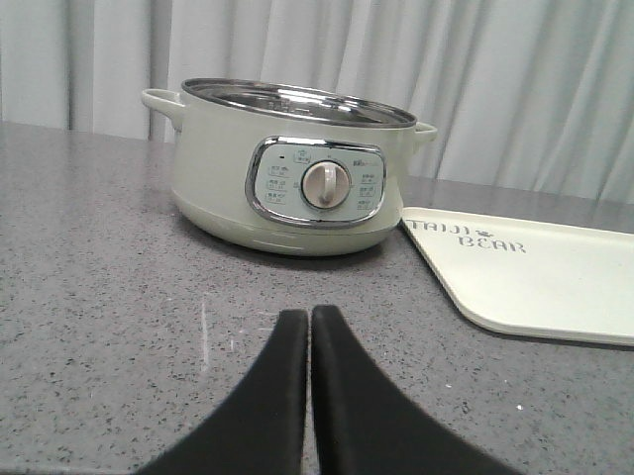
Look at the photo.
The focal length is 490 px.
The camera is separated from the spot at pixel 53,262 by thirty-nine centimetres.
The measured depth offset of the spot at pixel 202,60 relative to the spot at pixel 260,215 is thirty-six centimetres.
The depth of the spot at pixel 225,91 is fifty-five centimetres.
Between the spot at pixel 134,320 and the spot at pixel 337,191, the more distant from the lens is the spot at pixel 337,191.
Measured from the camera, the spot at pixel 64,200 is fifty-one centimetres away.
